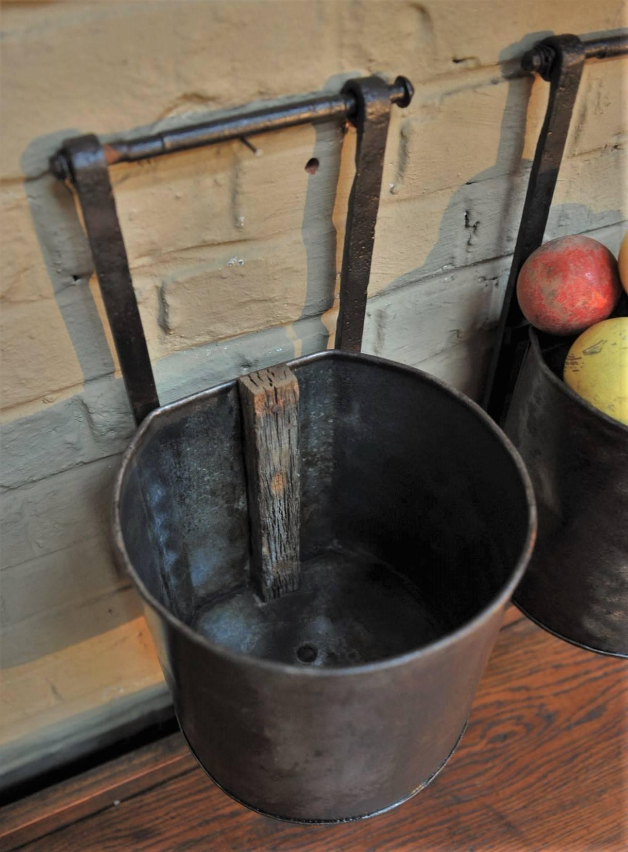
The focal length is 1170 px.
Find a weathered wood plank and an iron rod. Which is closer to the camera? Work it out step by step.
Weathered wood plank: at (272, 477), depth ≈ 77.5 cm
Iron rod: at (235, 128), depth ≈ 66.4 cm
Compare the depths: 66.4 < 77.5
Closer: iron rod
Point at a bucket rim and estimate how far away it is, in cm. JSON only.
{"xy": [360, 666], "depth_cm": 60.3}
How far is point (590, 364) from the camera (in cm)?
74.0
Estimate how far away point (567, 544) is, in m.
0.770
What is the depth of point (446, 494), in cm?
78.3
